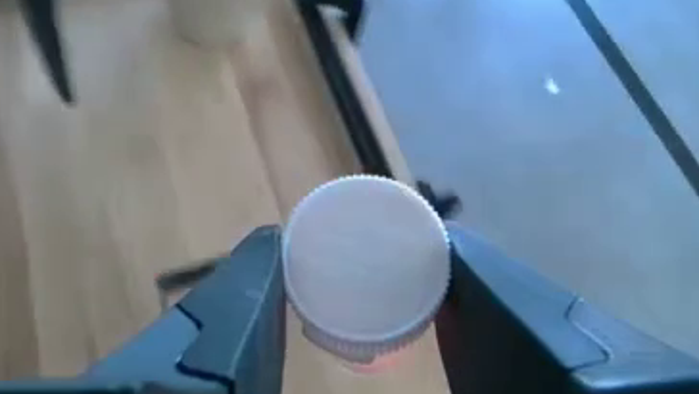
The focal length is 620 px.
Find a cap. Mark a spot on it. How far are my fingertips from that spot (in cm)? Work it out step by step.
Where the fingertips would meet: at (365, 250), depth ≈ 10.9 cm
Cap: at (365, 241), depth ≈ 9.5 cm
Forward = object depth − fingertip depth = 9.5 − 10.9 = -1.4 cm
Right of the fingertips ≈ -0.1 cm
Down from the fingertips ≈ -0.4 cm
Straight-line distance = √(forward² + right² + down²) = √((-1.4)² + (-0.1)² + (-0.4)²) = 1.5 cm
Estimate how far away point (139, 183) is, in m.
0.58
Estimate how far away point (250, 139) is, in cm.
62.3
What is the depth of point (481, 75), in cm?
184.3
